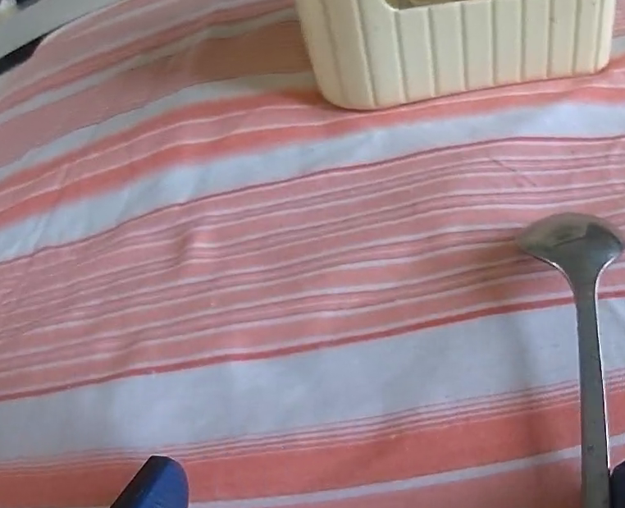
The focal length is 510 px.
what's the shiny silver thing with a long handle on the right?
it's a metal spoon.
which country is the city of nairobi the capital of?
kenya
What's the range from the camera to the metal spoon seen at (592, 424) in m? Round it.
Approx. 0.11 m
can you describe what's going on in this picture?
it's a close view of a surface covered with a striped cloth in coral, pink and white. some items rest on the cloth, including a pale ribbed container near the top, and dark blue gripper tips poke in at the bottom edge.
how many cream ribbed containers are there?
just one
